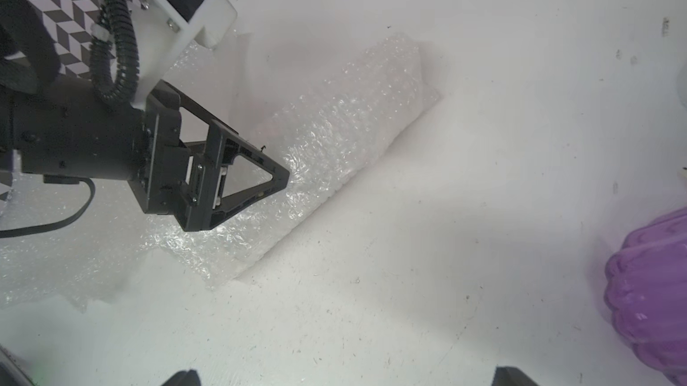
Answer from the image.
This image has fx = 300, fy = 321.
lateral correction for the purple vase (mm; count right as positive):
207
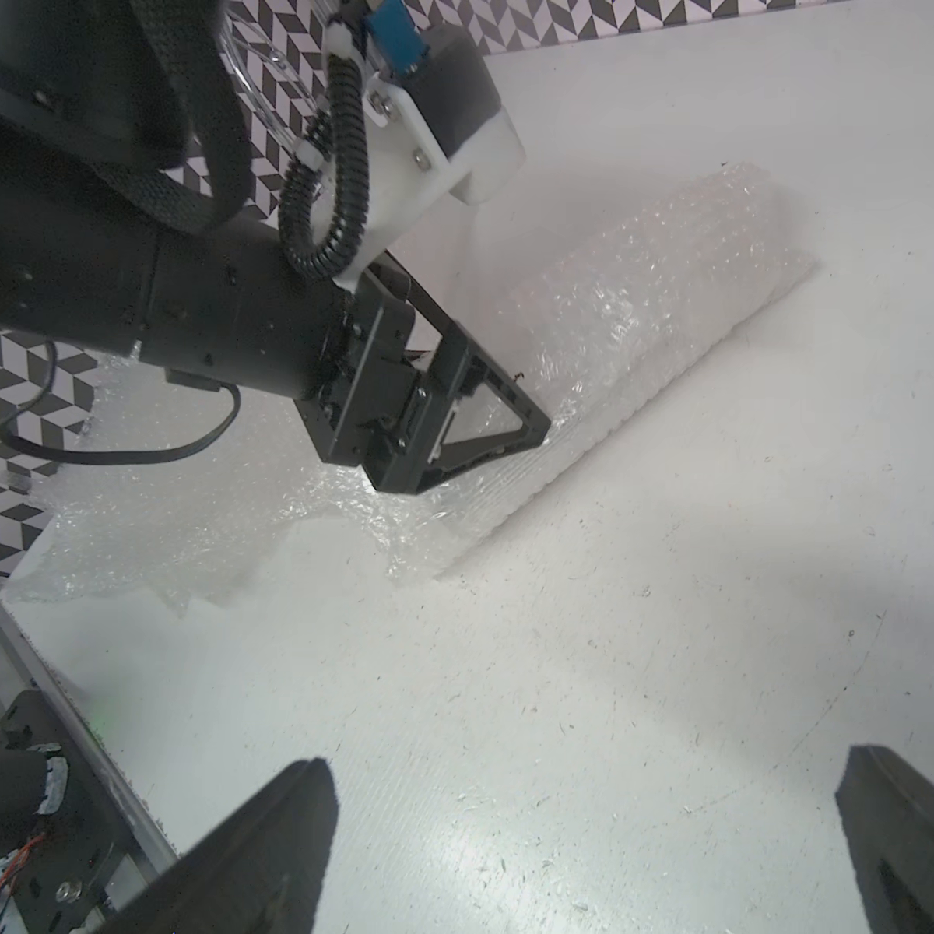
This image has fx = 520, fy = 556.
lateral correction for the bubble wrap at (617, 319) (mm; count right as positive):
41
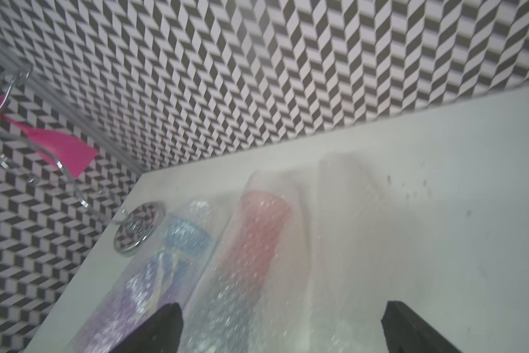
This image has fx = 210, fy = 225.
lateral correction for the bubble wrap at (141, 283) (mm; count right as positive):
-203
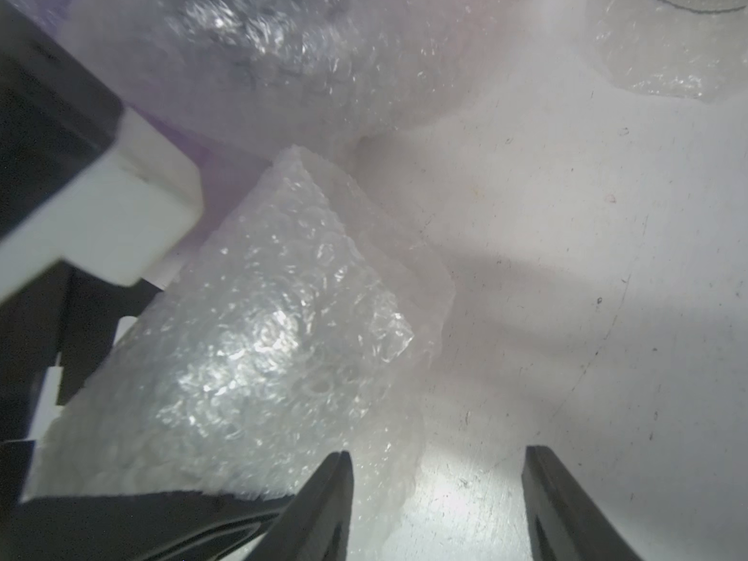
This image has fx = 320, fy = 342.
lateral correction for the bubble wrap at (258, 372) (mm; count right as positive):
-47
